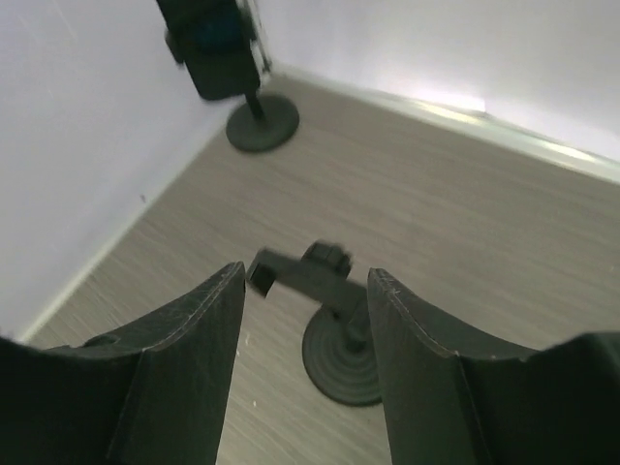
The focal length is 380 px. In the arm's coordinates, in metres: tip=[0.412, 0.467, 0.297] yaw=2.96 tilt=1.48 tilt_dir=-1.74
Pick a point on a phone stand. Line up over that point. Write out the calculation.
Phone stand: at (334, 354)
Going straight down, the gripper lands at: (365, 400)
Gap right in the picture ≈ -0.026 m
Gap up in the picture ≈ 0.042 m
Picture right, in the arm's axes = (cos(yaw), sin(yaw)) = (cos(2.96), sin(2.96)) = (-0.984, 0.181)
Picture up, in the arm's axes = (-sin(yaw), cos(yaw)) = (-0.181, -0.984)
Move = gap right · picture right + gap up · picture up = -0.026 · (-0.984, 0.181) + 0.042 · (-0.181, -0.984) = (0.018, -0.046) m
Target = tip + move = (0.412, 0.467) + (0.018, -0.046) = (0.430, 0.421) m
Length of the move = √(0.018² + (-0.046)²) = 0.049 m
Lined up before moving (within 0.02 m)? 0.049 ≥ 0.02, so no
